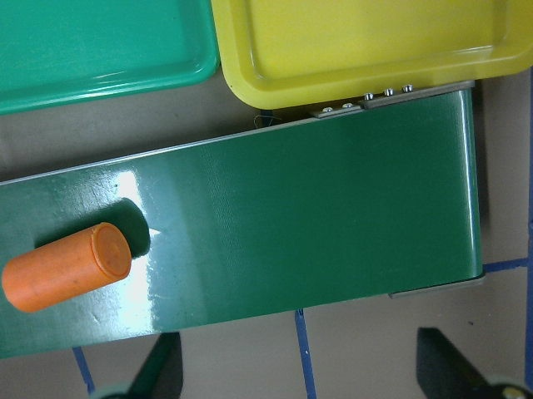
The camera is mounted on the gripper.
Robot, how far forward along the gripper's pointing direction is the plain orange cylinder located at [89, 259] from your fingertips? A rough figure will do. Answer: Close to 12 centimetres.
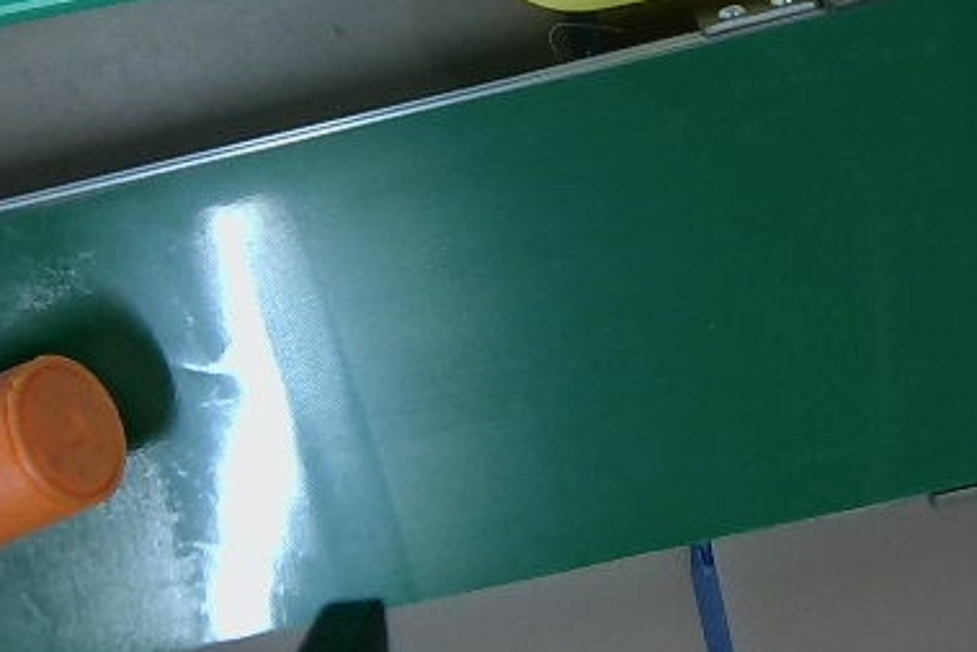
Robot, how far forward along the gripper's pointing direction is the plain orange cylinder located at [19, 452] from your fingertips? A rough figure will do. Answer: Close to 17 centimetres.
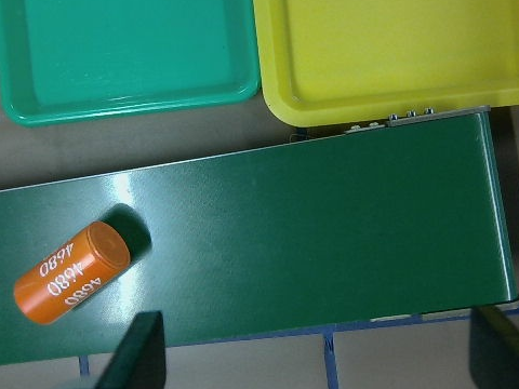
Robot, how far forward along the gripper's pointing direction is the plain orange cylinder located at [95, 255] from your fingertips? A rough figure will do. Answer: Close to 23 centimetres.
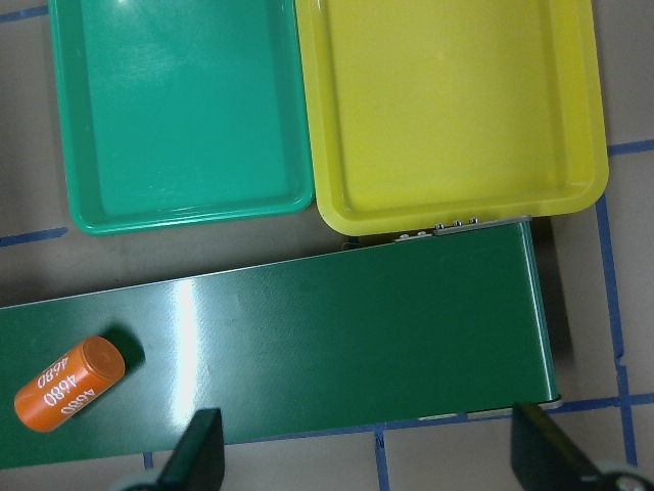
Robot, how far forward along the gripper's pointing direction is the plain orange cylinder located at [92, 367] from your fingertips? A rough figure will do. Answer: Close to 24 centimetres.
